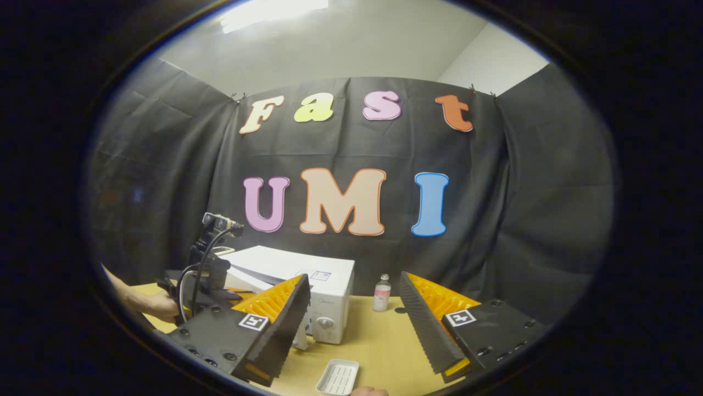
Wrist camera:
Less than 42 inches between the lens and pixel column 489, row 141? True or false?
true

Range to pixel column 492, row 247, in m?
I'd estimate 0.665 metres.

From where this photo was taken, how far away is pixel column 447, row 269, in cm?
The depth is 70.0 centimetres.

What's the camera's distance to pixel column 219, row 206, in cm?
Maybe 85.5 centimetres.

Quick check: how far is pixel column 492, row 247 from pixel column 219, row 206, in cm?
It's about 155.1 centimetres.

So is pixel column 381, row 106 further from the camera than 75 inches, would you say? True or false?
false

